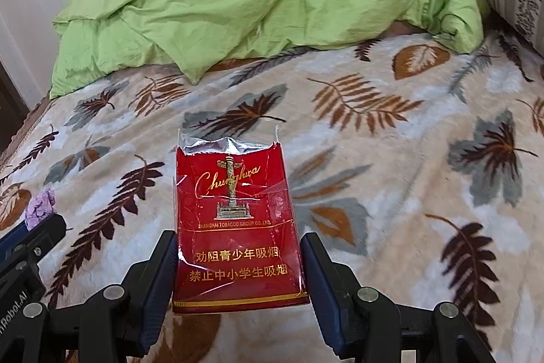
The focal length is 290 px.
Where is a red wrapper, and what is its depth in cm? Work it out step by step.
Pixel: (239, 255)
Endpoints: (177, 229), (293, 219)
Apparent size = sqrt((293 - 177)^2 + (229 - 219)^2) = 116 px
Actual size: about 4.9 cm
Distance from the camera = focal length * actual size / apparent size = 290 * 4.9 / 116 = 12.2 cm
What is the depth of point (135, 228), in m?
0.29
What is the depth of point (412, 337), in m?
0.06
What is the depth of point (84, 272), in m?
0.26
